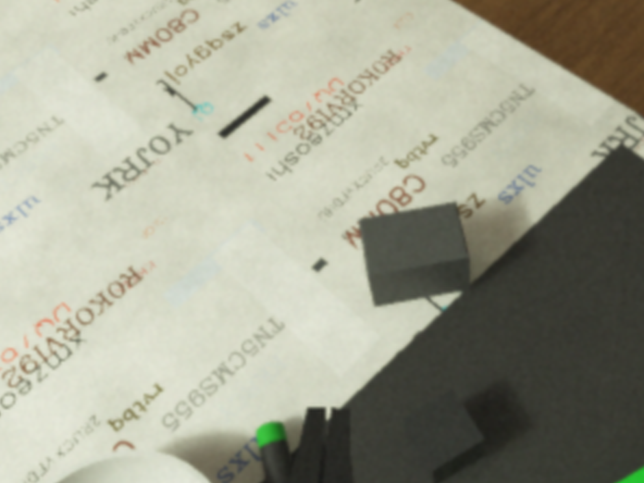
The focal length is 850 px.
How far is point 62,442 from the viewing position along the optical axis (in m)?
0.49

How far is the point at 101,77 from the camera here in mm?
626

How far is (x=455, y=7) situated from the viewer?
0.61 metres

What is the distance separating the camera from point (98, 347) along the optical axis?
518 millimetres

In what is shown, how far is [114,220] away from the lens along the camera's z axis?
0.56m

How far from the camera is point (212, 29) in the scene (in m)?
0.63

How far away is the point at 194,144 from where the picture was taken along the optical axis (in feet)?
1.91

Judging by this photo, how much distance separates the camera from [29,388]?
512 millimetres
